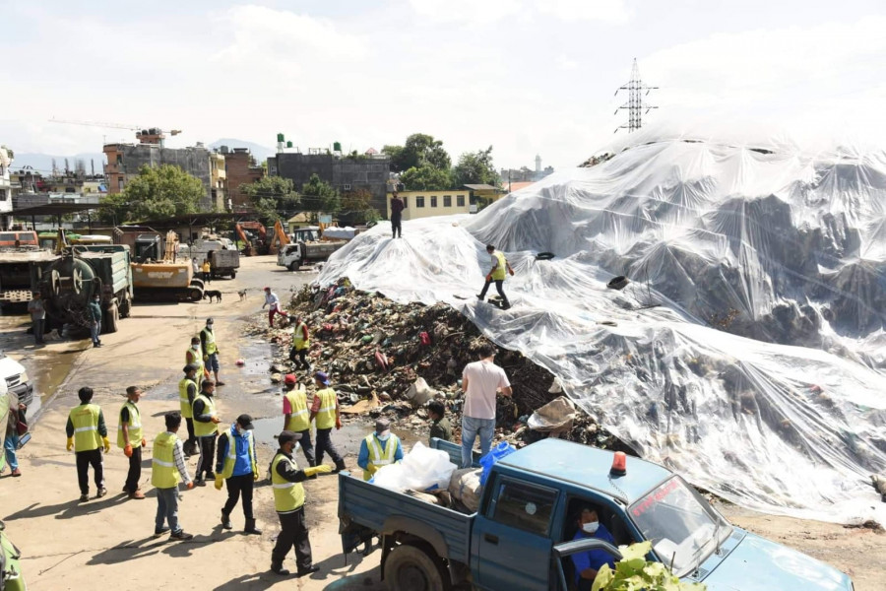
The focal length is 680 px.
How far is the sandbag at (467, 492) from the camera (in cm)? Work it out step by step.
Endpoints: (471, 467), (471, 512)
True span ≈ 36.9 cm
Span in the image = 512 - 467 = 45 px
Depth = focal length * true span / span in the image = 680 * 36.9 / 45 = 557.6 cm
